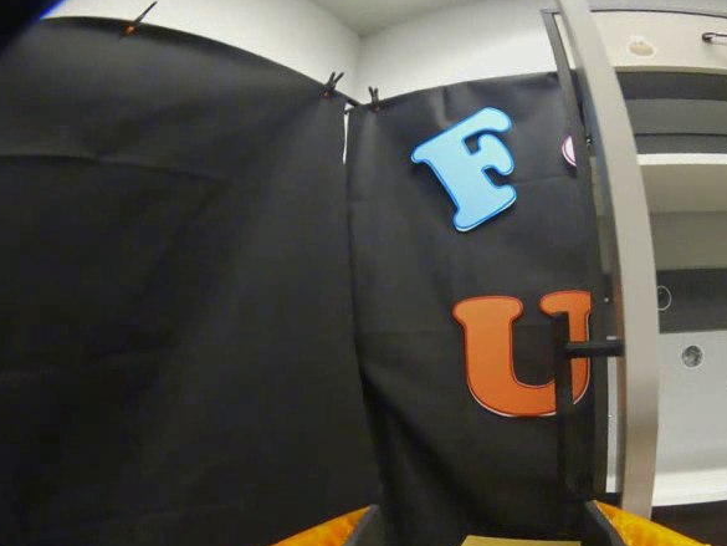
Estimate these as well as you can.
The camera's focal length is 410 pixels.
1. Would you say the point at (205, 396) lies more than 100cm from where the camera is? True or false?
False
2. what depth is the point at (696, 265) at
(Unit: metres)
That's 0.435m.
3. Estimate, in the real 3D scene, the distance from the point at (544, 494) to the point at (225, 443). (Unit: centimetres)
The distance is about 67.7cm.
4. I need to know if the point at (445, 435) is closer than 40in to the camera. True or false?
True
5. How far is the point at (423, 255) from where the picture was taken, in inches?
I'd estimate 34.2in.
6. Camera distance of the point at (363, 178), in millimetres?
The depth is 981mm.
